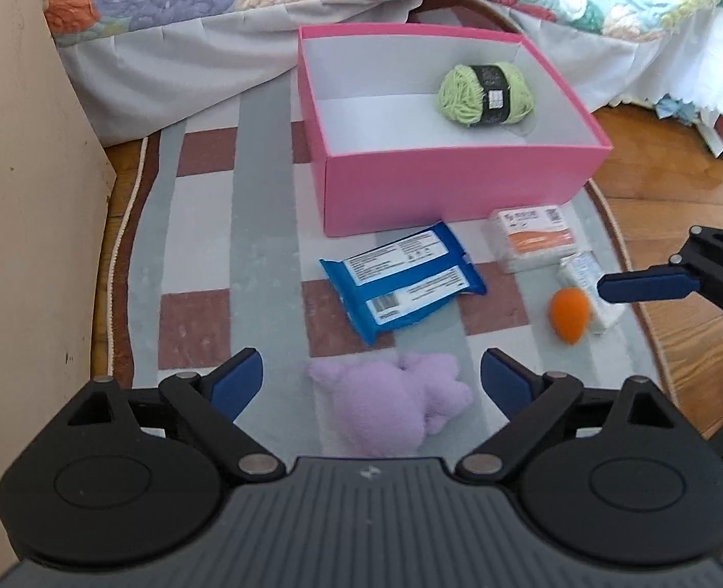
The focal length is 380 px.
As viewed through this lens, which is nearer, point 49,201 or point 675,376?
point 49,201

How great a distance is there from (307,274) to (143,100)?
280mm

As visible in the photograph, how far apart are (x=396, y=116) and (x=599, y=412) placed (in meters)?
0.419

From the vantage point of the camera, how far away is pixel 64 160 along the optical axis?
24.4 centimetres

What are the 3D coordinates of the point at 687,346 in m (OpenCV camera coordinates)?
(0.409, 0.077, 0.346)

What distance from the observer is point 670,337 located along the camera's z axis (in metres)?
0.350

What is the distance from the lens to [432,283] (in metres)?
0.319

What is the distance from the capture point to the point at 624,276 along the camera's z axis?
16.8cm

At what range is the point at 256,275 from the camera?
1.072 feet

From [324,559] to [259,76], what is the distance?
18.90 inches

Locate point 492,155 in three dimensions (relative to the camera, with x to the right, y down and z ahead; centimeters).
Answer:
(10.5, -10.9, 27.8)

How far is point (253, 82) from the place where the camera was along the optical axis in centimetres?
40.1

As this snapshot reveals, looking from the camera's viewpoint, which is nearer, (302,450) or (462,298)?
(302,450)

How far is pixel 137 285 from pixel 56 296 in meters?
0.086

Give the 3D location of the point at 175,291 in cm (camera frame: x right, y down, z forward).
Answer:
(-16.6, 0.0, 31.2)

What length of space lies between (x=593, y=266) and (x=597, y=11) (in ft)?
1.110

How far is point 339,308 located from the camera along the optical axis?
323 mm

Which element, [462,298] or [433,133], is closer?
[462,298]

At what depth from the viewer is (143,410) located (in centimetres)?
8.3

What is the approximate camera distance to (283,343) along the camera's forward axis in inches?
12.04

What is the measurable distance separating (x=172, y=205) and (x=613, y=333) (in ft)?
1.573
